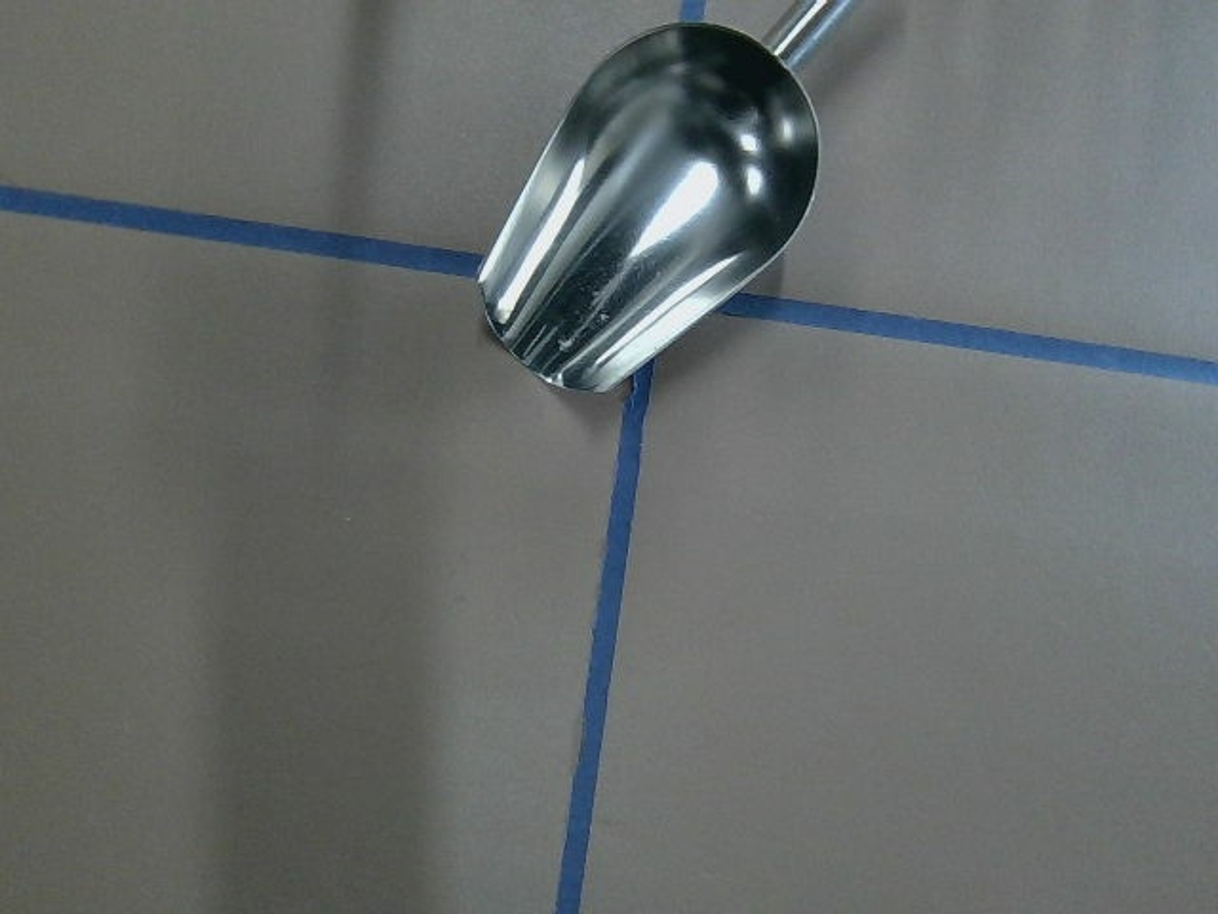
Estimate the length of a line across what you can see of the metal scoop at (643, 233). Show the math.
Physical span ≈ 14.9 cm
Opposite edges: (555, 383), (757, 42)
Apparent span = √((757 − 555)² + (383 − 42)²) = 396 px
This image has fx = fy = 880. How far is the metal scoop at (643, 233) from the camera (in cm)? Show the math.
Depth = focal length × physical span / apparent span = 880 × 14.9 / 396 = 33.1 cm
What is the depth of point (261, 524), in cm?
36.6
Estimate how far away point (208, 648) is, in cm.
36.6
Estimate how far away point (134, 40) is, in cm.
35.7
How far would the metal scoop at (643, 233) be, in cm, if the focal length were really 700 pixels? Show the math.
Depth = focal length × physical span / apparent span = 700 × 14.9 / 396 = 26.3 cm
